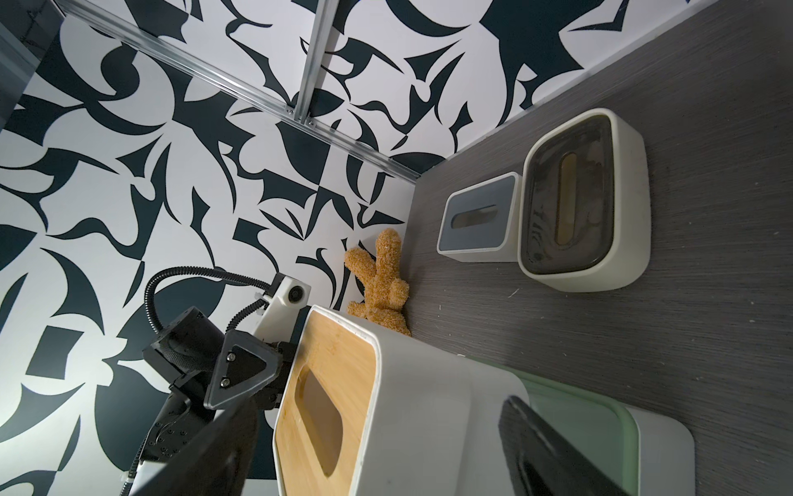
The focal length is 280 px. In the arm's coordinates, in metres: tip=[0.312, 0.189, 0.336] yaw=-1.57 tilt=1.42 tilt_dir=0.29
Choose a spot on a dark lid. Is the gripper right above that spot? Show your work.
Dark lid: pixel (568, 184)
Spot straight below the gripper: right of the picture
Offset right in the picture ~ 0.029 m (measured in the arm's xy plane; from this camera angle, the point appears left of the landing spot)
Offset up in the picture ~ 0.266 m
Picture right, in the arm's axes = (cos(yaw), sin(yaw)) = (cos(-1.57), sin(-1.57)) = (0.001, -1.000)
Picture up, in the arm's axes = (-sin(yaw), cos(yaw)) = (1.000, 0.001)
Move = offset right * picture right + offset up * picture up = 0.029 * (0.001, -1.000) + 0.266 * (1.000, 0.001) = (0.266, -0.029) m
Goal = tip + move = (0.312, 0.189) + (0.266, -0.029) = (0.578, 0.160) m
Distance to move = sqrt(0.266**2 + (-0.029)**2) = 0.268 m
Lined up (within 0.02 m)? 0.268 >= 0.02, so no
